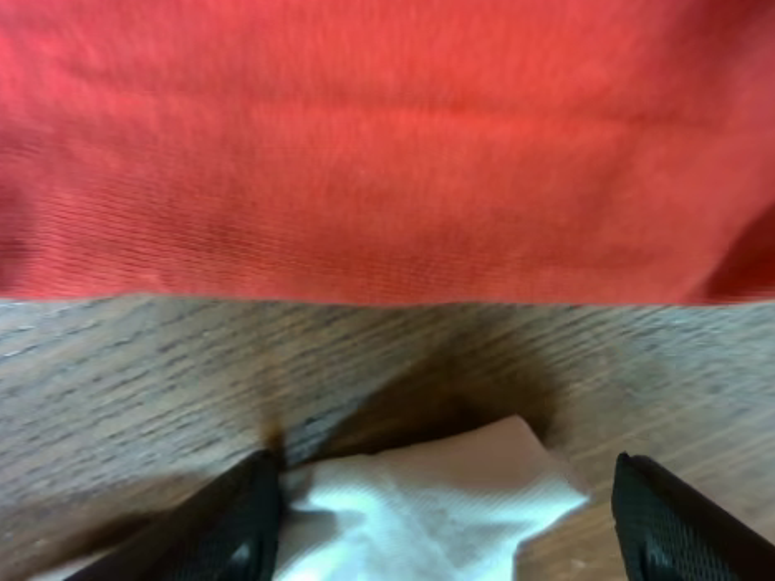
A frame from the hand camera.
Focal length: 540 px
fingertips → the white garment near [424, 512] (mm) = 8
